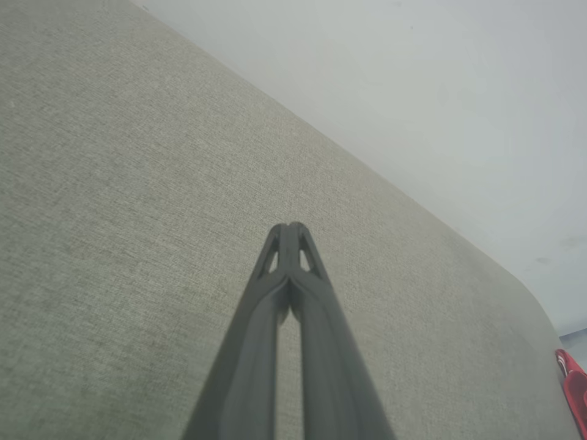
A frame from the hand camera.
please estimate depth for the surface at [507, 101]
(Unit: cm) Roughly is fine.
About 53 centimeters from the camera.
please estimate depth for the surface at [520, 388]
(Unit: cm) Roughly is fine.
About 34 centimeters from the camera.
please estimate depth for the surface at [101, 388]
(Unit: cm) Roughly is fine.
About 15 centimeters from the camera.
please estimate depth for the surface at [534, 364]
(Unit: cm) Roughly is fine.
About 40 centimeters from the camera.
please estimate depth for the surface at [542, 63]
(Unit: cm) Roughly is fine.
About 48 centimeters from the camera.
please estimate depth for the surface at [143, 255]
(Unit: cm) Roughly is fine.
About 18 centimeters from the camera.
